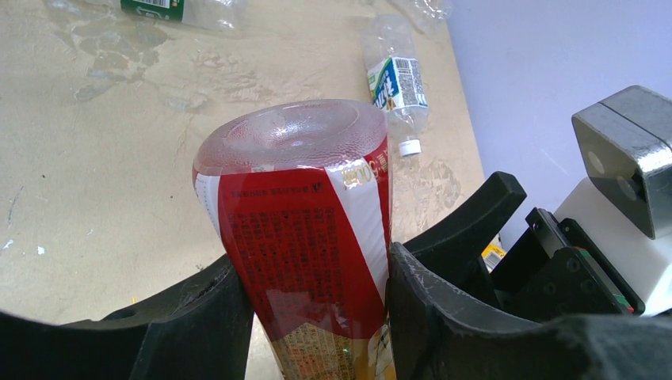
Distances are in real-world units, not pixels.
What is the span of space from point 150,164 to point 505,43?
58.3 cm

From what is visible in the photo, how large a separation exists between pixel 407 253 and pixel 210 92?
1.127ft

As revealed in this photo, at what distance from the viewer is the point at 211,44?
39.6 cm

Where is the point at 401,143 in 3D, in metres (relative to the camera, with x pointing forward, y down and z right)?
(0.481, -0.070, 0.085)

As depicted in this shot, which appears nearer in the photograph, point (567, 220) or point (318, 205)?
point (318, 205)

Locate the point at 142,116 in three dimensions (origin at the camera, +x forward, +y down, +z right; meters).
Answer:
(0.348, -0.079, -0.204)

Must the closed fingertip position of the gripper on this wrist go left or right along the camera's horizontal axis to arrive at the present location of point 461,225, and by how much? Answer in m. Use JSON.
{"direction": "right", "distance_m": 0.071}

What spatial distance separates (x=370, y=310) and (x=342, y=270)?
0.081 ft

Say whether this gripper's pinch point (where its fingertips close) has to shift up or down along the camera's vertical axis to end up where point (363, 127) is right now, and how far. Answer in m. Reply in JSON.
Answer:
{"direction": "up", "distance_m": 0.043}

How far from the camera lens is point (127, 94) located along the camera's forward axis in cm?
34.4

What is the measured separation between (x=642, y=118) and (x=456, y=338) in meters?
0.109

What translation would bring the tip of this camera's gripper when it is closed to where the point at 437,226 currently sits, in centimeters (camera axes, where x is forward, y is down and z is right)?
(4.2, -0.5, 6.1)

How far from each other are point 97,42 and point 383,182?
1.256 feet

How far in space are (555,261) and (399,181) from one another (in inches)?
14.84

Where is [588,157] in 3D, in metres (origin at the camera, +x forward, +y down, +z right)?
(0.137, -0.015, 0.100)

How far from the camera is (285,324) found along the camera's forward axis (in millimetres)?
112

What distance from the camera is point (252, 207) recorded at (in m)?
0.087

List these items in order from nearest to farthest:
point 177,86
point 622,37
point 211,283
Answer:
point 211,283 → point 177,86 → point 622,37

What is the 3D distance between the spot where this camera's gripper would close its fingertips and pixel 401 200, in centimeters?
37.7

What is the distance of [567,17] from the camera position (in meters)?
0.505

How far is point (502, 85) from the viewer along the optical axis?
0.606 metres

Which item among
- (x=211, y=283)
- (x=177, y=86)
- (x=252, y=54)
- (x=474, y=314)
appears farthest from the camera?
(x=252, y=54)

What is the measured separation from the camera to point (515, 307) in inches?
6.13

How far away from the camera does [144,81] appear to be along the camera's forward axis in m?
0.354

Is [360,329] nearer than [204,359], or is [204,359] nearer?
[204,359]

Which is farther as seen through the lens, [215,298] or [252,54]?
[252,54]

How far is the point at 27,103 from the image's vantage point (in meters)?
0.303
